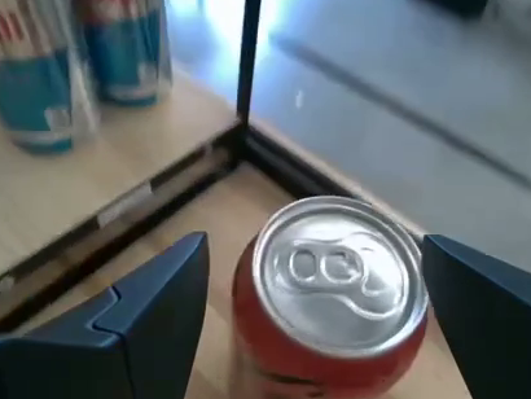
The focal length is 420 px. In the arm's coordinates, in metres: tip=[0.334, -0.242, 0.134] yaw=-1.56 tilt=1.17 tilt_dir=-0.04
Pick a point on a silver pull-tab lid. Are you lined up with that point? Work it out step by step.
Silver pull-tab lid: pixel (333, 294)
Spot straight below the gripper: (315, 294)
Offset right in the image ≈ 0.006 m
Offset up in the image ≈ 0.000 m
Image right, in the arm's axes = (cos(yaw), sin(yaw)) = (cos(-1.56), sin(-1.56)) = (0.011, -1.000)
Image up, in the arm's axes = (-sin(yaw), cos(yaw)) = (1.000, 0.011)
Move = offset right × image right + offset up × image up = 0.006 × (0.011, -1.000) + 0.000 × (1.000, 0.011) = (0.000, -0.006) m
New position = tip + move = (0.334, -0.242) + (0.000, -0.006) = (0.334, -0.248) m
Distance to move = √(0.000² + (-0.006)²) = 0.006 m
Lined up (within 0.02 m)? 0.006 < 0.02, so yes
